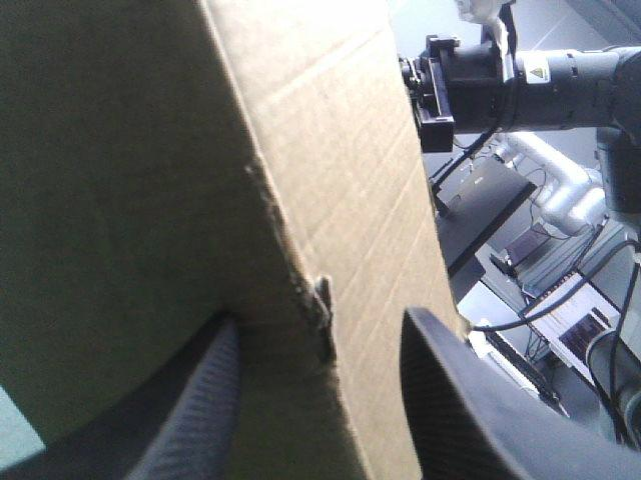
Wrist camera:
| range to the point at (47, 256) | 12 cm |
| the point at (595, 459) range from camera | 6 cm |
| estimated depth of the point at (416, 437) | 11 cm |
